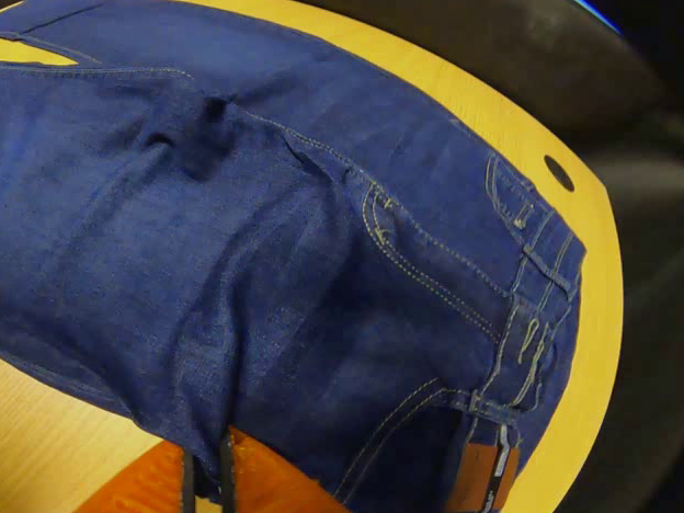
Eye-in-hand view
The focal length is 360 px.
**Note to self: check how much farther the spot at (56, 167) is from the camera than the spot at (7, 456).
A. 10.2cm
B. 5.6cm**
B.

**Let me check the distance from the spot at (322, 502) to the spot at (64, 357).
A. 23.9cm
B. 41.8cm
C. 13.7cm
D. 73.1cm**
C.

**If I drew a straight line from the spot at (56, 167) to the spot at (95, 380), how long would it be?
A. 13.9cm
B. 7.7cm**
A.

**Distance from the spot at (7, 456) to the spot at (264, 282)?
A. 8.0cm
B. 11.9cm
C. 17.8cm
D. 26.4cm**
C.

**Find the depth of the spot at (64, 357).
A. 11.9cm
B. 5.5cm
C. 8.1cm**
A.

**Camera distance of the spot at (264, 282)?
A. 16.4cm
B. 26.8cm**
A.

